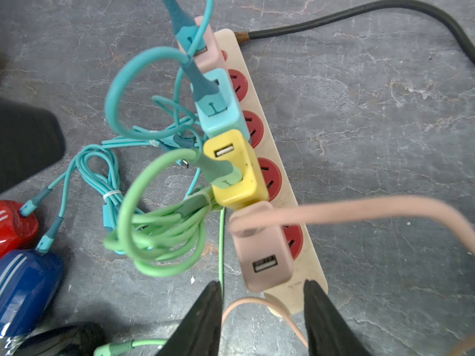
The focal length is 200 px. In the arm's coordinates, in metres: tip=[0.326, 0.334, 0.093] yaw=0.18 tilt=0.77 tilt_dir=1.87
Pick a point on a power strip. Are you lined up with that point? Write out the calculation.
Power strip: pixel (287, 294)
Where the gripper would land if lowered straight down: (263, 289)
Offset right in the image: about 0.011 m
Offset up in the image: about -0.012 m
Image right, in the arm's axes = (cos(yaw), sin(yaw)) = (cos(0.18), sin(0.18)) = (0.984, 0.179)
Image up, in the arm's axes = (-sin(yaw), cos(yaw)) = (-0.179, 0.984)
Move = offset right * image right + offset up * image up = 0.011 * (0.984, 0.179) + (-0.012) * (-0.179, 0.984) = (0.013, -0.010) m
Target = tip + move = (0.326, 0.334) + (0.013, -0.010) = (0.339, 0.324) m
Distance to move = sqrt(0.013^2 + (-0.010)^2) = 0.016 m
Lined up (within 0.02 m)? 0.016 < 0.02, so yes
